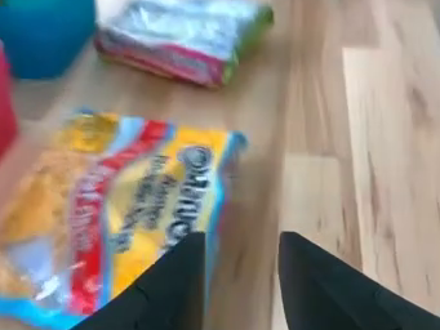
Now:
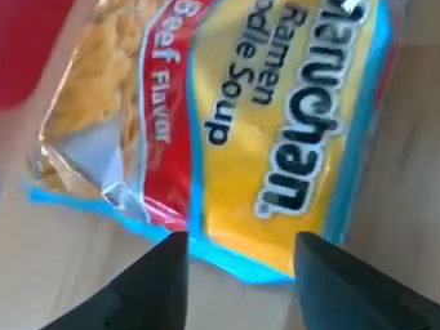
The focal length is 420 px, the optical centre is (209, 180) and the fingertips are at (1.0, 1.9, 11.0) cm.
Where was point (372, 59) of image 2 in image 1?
[215, 207]
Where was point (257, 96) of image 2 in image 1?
[147, 224]
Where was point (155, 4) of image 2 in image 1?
[81, 167]
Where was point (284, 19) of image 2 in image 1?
[163, 183]
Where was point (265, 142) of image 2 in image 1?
[152, 250]
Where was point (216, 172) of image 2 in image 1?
[120, 269]
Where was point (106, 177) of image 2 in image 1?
[39, 270]
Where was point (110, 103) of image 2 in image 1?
[45, 223]
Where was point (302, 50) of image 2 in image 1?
[174, 201]
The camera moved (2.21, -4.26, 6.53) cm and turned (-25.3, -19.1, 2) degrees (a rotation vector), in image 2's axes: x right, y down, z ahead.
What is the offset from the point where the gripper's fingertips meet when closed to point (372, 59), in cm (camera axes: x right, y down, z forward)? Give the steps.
Same point in image 1: (215, 207)
Lens distortion: small
Without the rotation = (215, 207) rotated by (25.3, 19.1, -2) degrees = (367, 4)
Parallax in y = 4 - 59 = -55 px
Pixels from centre = 4 - 180 = -176 px
Depth = (focal length · move down - pixels from centre · move ahead) / parallax = (420 · (-4.26) - (-176) · 6.53) / (-55) = (-1789.2 - (-1149.28)) / (-55) = -639.92 / (-55) = 11.6 cm
Right of the camera = (x - centre x) · depth / focal length = (372 - 209) · 11.6 / 420 = 4.5 cm
Down from the camera = (y - centre y) · depth / focal length = (59 - 180) · 11.6 / 420 = -3.3 cm
Offset = (right, down, depth) - fingertips = (4.5, -3.3, 11.6) - (1.0, 1.9, 11.0) = (3.5, -5.2, 0.6) cm
Between the fingers? no
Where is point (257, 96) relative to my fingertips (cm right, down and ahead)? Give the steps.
Same point in image 1: (147, 224)
Lens distortion: small
Without the rotation = (147, 224) rotated by (25.3, 19.1, -2) degrees = (289, 30)
Parallax in y = 30 - 96 = -66 px
Pixels from centre = 30 - 180 = -150 px
Depth = (focal length · move down - pixels from centre · move ahead) / parallax = (420 · (-4.26) - (-150) · 6.53) / (-66) = (-1789.2 - (-979.5)) / (-66) = -809.7 / (-66) = 12.3 cm
Right of the camera = (x - centre x) · depth / focal length = (257 - 209) · 12.3 / 420 = 1.4 cm
Down from the camera = (y - centre y) · depth / focal length = (96 - 180) · 12.3 / 420 = -2.5 cm
Offset = (right, down, depth) - fingertips = (1.4, -2.5, 12.3) - (1.0, 1.9, 11.0) = (0.4, -4.4, 1.3) cm
Between the fingers? no
